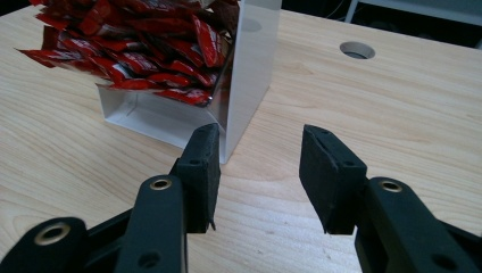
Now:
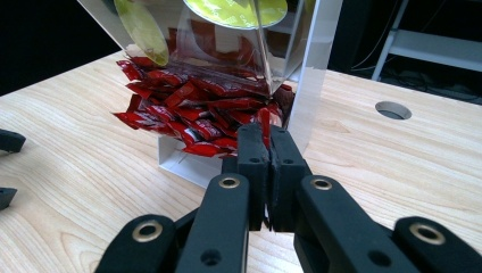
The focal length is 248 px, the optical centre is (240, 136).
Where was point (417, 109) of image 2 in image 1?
[381, 48]
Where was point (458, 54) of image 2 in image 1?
[425, 0]
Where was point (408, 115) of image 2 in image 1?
[372, 54]
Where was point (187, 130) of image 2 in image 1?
[115, 65]
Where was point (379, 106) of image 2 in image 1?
[343, 47]
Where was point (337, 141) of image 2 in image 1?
[299, 83]
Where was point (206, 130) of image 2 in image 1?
[137, 63]
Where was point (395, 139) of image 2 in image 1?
[357, 78]
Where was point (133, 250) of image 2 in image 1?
on the gripper
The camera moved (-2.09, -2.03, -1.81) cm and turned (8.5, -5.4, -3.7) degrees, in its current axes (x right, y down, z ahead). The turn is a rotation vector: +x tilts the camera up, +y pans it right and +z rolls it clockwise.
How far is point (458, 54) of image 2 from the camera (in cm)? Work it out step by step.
In image 1: (425, 0)
Lens distortion: small
Corrected for the turn = (425, 0) rotated by (-8.5, 5.4, 3.7) degrees = (458, 49)
Parallax in y = 49 - 54 = -5 px, too small to triangulate
Estimated depth ≈ 136.3 cm
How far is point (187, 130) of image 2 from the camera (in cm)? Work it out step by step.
In image 1: (115, 65)
Lens distortion: small
Corrected for the turn = (115, 65) rotated by (-8.5, 5.4, 3.7) degrees = (150, 99)
Parallax in x = 150 - 187 = -37 px
Pixels from centre = 150 - 240 = -90 px
Depth = (focal length × move right - pixels from centre × move ahead) / parallax = (248 × (-2.09) - (-90) × (-1.81)) / (-37) = (-518.32 - 162.9) / (-37) = -681.22 / (-37) = 18.4 cm
